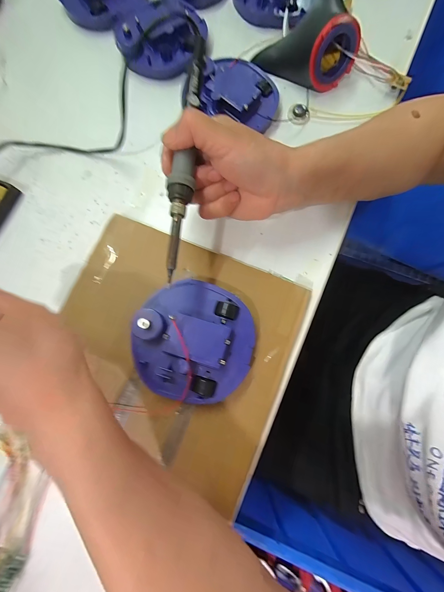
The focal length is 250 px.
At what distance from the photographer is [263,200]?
21.1cm

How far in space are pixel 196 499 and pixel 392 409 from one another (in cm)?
23.5

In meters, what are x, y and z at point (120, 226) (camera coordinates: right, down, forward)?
(-0.108, -0.075, 0.262)

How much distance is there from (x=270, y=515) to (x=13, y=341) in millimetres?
462

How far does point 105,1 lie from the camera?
0.307 meters

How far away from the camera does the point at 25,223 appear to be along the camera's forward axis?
26.7cm

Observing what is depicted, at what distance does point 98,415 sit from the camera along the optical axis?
0.467 feet

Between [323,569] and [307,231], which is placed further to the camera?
[323,569]

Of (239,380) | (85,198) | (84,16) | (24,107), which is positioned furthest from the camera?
(24,107)

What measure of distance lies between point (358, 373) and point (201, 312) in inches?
8.71

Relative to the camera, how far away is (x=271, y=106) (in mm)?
286

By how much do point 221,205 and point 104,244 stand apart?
134 mm

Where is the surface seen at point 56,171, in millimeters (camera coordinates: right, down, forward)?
(-188, -141, 279)

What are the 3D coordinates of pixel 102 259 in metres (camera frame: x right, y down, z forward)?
(-0.124, -0.038, 0.256)

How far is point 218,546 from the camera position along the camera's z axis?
0.153 metres

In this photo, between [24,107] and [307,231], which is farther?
[24,107]

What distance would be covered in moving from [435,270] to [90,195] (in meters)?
0.773

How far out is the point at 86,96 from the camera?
37.7 centimetres

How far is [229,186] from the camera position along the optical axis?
211 mm

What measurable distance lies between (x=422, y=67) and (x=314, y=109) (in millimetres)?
591

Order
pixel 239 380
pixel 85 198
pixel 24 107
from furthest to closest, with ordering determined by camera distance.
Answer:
pixel 24 107 → pixel 85 198 → pixel 239 380

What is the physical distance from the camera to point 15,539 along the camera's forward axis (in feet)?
0.685

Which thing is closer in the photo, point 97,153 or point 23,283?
point 23,283
